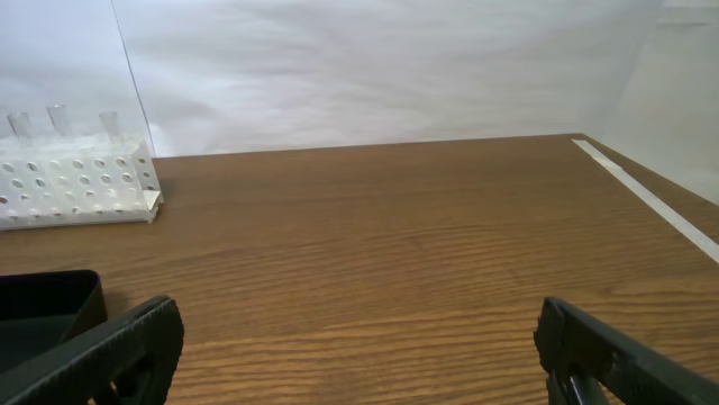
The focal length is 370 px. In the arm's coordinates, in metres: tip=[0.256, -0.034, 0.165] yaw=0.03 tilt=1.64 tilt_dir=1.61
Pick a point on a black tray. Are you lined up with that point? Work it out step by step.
Black tray: at (51, 302)
Spot straight below the gripper: below the picture
Offset right in the picture ~ -0.266 m
Offset up in the picture ~ 0.132 m
Picture right, in the arm's axes = (cos(yaw), sin(yaw)) = (cos(0.03), sin(0.03)) = (1.000, 0.030)
Picture up, in the arm's axes = (-sin(yaw), cos(yaw)) = (-0.030, 1.000)
Move = offset right * picture right + offset up * picture up = -0.266 * (1.000, 0.030) + 0.132 * (-0.030, 1.000) = (-0.270, 0.124) m
Target = tip + move = (0.256, -0.034) + (-0.270, 0.124) = (-0.014, 0.090) m
Distance to move = sqrt((-0.270)**2 + 0.124**2) = 0.297 m
Lined up (within 0.02 m)? 0.297 >= 0.02, so no
